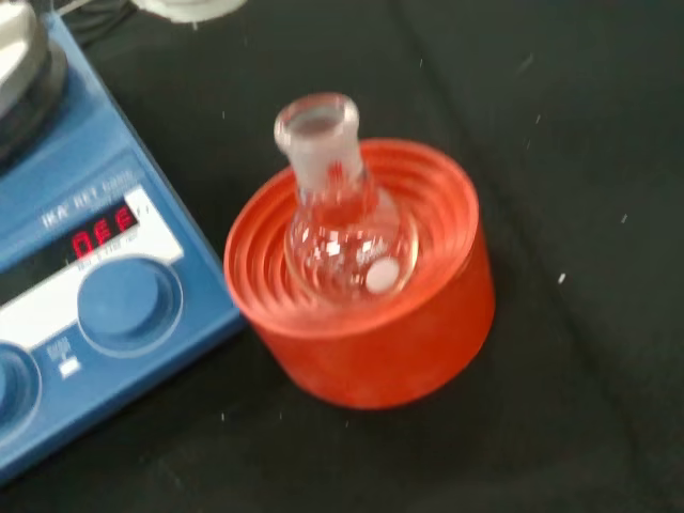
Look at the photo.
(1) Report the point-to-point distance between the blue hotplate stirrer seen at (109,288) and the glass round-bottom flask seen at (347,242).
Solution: 9.5 centimeters
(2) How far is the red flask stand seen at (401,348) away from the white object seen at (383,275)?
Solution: 2.6 centimeters
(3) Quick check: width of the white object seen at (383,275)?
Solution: 1.4 centimeters
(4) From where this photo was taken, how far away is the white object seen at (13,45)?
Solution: 30.8 centimeters
